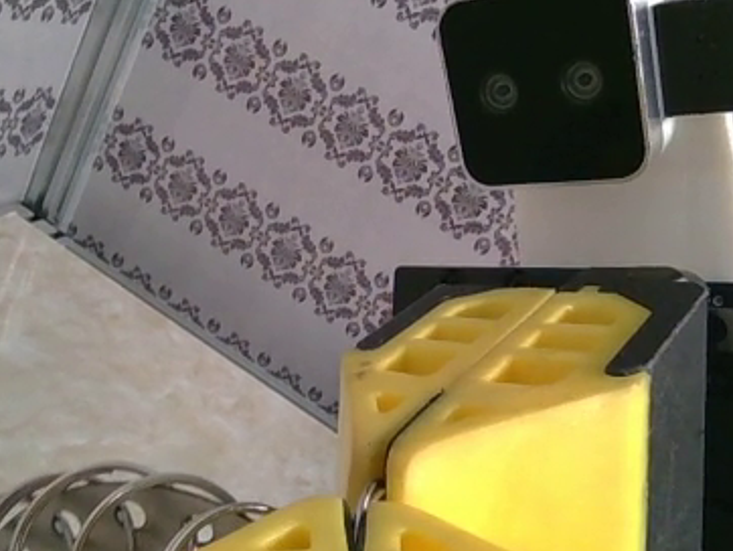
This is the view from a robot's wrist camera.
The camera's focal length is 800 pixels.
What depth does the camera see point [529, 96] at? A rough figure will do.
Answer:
roughly 16 centimeters
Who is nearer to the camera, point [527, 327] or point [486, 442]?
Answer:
point [486, 442]
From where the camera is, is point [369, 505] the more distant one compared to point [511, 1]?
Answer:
no
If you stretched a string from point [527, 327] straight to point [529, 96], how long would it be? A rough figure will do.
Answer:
roughly 6 centimeters
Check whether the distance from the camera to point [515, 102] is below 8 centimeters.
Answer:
no
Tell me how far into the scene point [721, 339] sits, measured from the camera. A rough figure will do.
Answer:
roughly 16 centimeters
